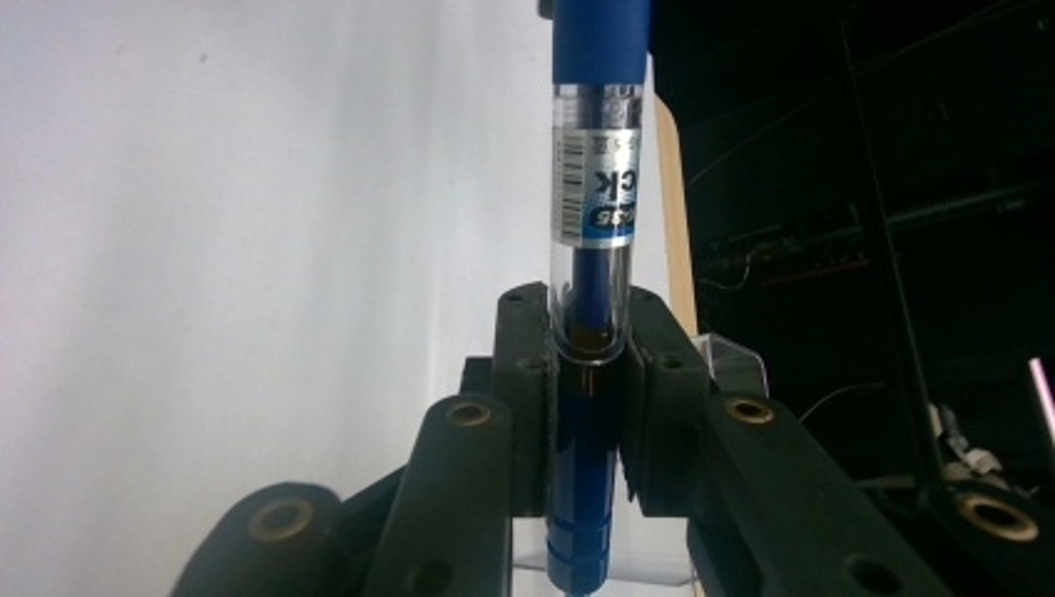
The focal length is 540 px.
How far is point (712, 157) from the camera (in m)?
1.447
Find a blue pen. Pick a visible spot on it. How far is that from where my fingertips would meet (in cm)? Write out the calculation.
Where the fingertips would meet: pixel (568, 339), depth ≈ 11.2 cm
Blue pen: pixel (598, 26), depth ≈ 7.4 cm
Forward = object depth − fingertip depth = 7.4 − 11.2 = -3.8 cm
Right of the fingertips ≈ 0.1 cm
Down from the fingertips ≈ -4.6 cm
Distance = √(forward² + right² + down²) = √((-3.8)² + 0.1² + (-4.6)²) = 6.0 cm
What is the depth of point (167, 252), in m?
0.155
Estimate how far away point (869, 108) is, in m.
1.149
